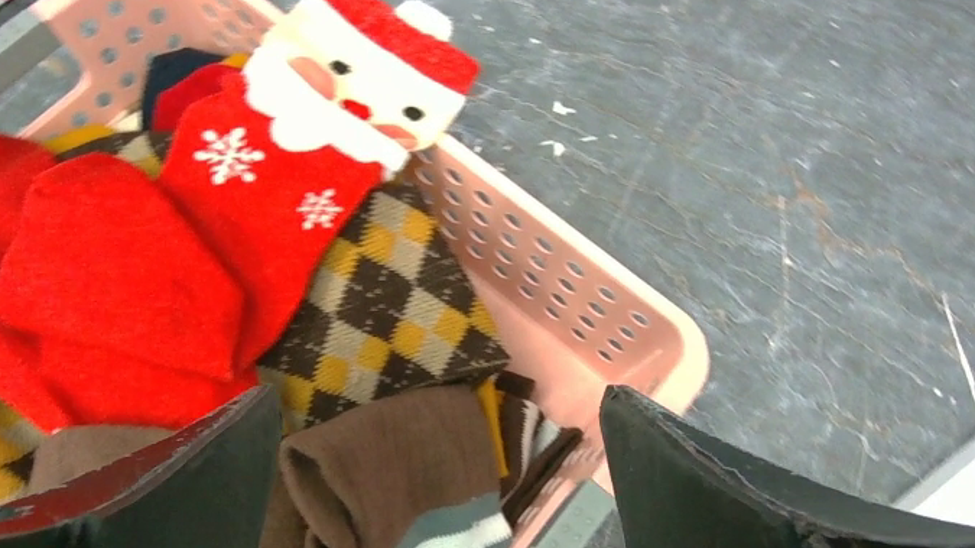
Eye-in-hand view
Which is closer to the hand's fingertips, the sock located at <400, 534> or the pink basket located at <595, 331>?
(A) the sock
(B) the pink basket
A
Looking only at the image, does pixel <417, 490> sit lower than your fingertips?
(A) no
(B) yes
B
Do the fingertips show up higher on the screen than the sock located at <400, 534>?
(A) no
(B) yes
B
